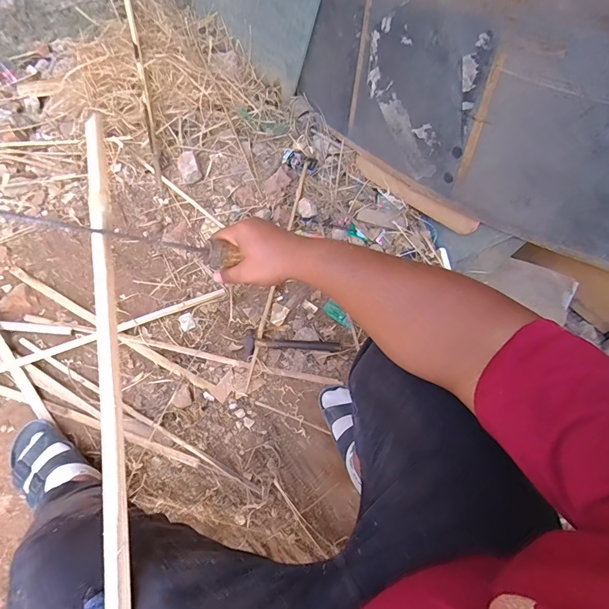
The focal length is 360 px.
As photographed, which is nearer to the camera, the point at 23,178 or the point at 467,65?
the point at 467,65

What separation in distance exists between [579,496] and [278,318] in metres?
0.741

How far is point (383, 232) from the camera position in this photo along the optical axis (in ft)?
3.323

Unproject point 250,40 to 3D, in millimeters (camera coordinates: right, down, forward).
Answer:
(-202, -989, 1360)

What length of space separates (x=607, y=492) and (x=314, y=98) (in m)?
1.310

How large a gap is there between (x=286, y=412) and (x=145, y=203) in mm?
803

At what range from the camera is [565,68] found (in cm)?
62.3

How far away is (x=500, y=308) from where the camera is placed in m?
0.327

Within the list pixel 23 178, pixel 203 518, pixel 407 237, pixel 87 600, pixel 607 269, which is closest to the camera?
pixel 87 600

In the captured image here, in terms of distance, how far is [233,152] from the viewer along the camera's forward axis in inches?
47.23

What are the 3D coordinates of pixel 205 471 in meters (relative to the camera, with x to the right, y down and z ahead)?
(-0.205, 0.347, 0.756)

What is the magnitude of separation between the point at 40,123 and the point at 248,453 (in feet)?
4.424

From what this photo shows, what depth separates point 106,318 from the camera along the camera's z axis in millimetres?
369

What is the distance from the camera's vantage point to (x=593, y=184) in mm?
715

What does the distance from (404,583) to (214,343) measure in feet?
2.215

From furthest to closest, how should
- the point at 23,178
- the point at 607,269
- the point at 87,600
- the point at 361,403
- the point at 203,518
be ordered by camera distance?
the point at 23,178
the point at 607,269
the point at 203,518
the point at 361,403
the point at 87,600

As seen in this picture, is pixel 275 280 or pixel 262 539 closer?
pixel 275 280

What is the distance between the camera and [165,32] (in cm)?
135.6

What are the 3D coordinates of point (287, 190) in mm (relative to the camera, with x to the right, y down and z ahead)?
(-51, -347, 1105)

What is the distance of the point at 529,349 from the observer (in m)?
0.291

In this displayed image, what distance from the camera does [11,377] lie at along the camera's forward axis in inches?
33.11

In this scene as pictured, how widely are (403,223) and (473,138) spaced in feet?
0.894

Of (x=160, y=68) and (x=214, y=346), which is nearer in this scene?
(x=214, y=346)
